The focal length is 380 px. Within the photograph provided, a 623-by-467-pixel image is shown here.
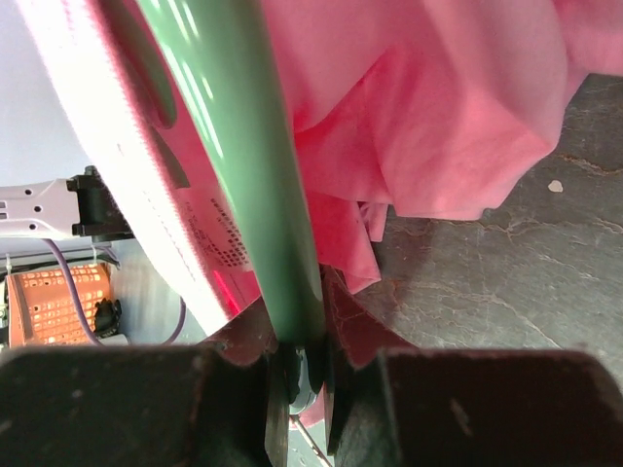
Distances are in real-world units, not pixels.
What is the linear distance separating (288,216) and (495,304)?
216 mm

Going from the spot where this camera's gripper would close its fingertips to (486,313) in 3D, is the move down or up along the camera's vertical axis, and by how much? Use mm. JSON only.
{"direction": "down", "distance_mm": 35}

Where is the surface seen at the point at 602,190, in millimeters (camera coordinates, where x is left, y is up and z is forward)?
(-151, 23, 195)

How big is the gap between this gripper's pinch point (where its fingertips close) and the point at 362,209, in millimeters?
155

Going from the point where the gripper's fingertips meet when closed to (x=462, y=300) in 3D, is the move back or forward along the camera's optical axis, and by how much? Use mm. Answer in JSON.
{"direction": "forward", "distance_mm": 106}

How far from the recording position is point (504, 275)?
0.234 m

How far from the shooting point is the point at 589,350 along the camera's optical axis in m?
0.206

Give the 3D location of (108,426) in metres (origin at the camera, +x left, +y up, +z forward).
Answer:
(0.016, -0.015, 0.030)

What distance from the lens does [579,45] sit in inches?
7.45

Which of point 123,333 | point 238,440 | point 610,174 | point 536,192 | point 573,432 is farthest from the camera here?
point 123,333

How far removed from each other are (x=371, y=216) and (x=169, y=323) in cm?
45.7

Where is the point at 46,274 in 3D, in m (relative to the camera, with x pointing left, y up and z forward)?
(0.528, -0.080, 0.749)

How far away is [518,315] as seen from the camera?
231mm

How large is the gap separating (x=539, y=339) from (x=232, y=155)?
0.234 meters

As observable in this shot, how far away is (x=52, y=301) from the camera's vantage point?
0.751 metres

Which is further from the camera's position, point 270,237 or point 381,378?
point 270,237

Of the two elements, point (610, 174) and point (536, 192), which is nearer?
point (610, 174)

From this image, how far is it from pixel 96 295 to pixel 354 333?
87.3 centimetres

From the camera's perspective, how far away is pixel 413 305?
28.5 centimetres

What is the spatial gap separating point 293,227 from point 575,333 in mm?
213

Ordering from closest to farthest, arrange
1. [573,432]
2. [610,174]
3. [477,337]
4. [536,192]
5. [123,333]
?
1. [573,432]
2. [610,174]
3. [536,192]
4. [477,337]
5. [123,333]

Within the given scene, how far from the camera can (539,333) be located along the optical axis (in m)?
0.223

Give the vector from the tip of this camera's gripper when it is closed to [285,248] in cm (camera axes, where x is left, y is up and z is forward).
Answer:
(0.3, 1.4, -7.8)

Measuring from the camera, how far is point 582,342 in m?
0.208

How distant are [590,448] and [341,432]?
4.8cm

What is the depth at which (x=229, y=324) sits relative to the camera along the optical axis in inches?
3.54

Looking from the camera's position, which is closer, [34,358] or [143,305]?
[34,358]
